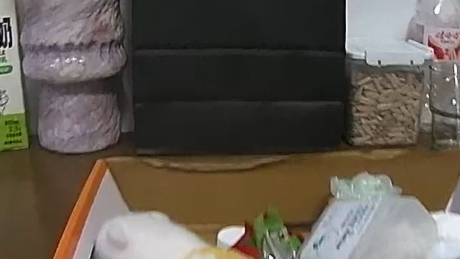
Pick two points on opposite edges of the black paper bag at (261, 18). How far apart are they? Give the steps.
Actual size ≈ 25.6 cm
Endpoints: (130, 18), (345, 18)
Size in pixels = 345 - 130 = 215 px
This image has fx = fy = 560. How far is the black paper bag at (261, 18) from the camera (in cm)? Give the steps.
Depth = focal length * actual size / size in pixels = 560 * 25.6 / 215 = 66.7 cm
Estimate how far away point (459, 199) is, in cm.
47.8
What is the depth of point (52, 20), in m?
0.618
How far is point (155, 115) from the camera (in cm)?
66.8
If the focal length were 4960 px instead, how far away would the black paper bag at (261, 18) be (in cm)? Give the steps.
Depth = focal length * actual size / size in pixels = 4960 * 25.6 / 215 = 590.6 cm
